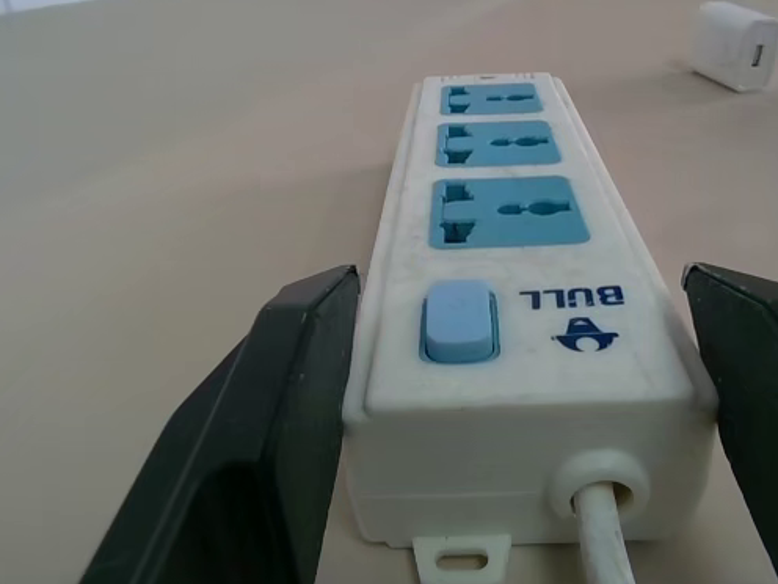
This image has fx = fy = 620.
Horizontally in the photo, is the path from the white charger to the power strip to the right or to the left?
left

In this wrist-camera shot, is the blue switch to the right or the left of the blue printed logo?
left

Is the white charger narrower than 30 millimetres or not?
no

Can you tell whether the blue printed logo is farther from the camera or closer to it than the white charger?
closer

